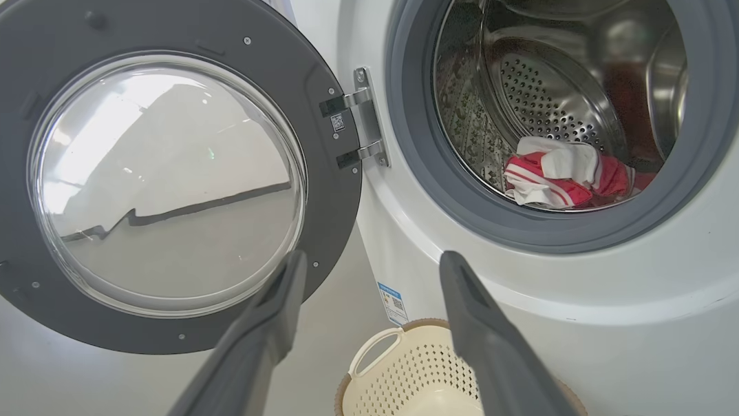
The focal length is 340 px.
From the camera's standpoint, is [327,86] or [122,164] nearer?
[122,164]

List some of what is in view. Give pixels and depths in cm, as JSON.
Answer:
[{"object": "clothes", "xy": [563, 172], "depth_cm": 40.7}, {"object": "basket", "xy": [404, 385], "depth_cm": 52.4}, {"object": "door", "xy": [164, 179], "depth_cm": 33.5}]

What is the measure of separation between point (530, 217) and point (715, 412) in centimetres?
23.2

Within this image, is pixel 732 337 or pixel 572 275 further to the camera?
pixel 572 275

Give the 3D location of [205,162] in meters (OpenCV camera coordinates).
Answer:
(-0.174, -0.049, 0.348)

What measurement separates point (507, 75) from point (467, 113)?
0.389ft

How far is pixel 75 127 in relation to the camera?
29.9cm

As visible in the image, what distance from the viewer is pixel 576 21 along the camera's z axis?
0.47 metres

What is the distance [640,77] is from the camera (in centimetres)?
46.9

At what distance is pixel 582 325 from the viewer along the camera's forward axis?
342 millimetres

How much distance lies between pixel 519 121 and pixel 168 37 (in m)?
0.52

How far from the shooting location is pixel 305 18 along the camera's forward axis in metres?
0.41

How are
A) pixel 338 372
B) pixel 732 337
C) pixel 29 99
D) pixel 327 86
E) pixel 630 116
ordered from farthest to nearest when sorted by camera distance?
pixel 338 372 → pixel 630 116 → pixel 327 86 → pixel 29 99 → pixel 732 337

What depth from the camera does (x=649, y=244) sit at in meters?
0.28

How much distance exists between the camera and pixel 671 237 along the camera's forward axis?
0.854ft

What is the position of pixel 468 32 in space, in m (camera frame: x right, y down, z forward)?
(0.154, -0.272, 0.515)

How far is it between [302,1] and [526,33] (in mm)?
346

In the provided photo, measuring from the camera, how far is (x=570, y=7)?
46.7cm
